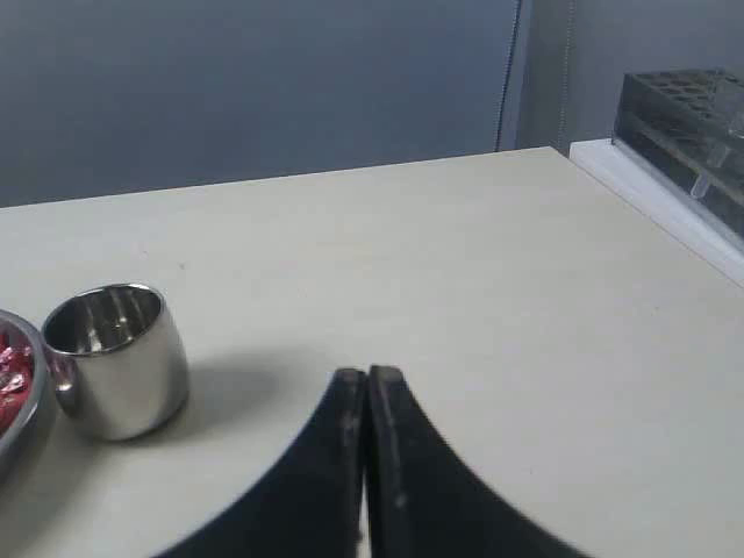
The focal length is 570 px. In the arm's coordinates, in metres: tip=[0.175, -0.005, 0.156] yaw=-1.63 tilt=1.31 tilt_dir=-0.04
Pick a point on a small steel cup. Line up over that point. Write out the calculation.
Small steel cup: pixel (114, 349)
Going straight down, the gripper lands: below the picture
Offset right in the picture: about -0.141 m
Offset up in the picture: about 0.147 m
Picture right, in the arm's axes = (cos(yaw), sin(yaw)) = (cos(-1.63), sin(-1.63)) = (-0.059, -0.998)
Picture up, in the arm's axes = (-sin(yaw), cos(yaw)) = (0.998, -0.059)
Move = offset right * picture right + offset up * picture up = -0.141 * (-0.059, -0.998) + 0.147 * (0.998, -0.059) = (0.155, 0.132) m
Target = tip + move = (0.175, -0.005) + (0.155, 0.132) = (0.330, 0.127) m
Length of the move = sqrt(0.155^2 + 0.132^2) = 0.204 m
Lined up before moving (within 0.02 m)? 0.204 >= 0.02, so no
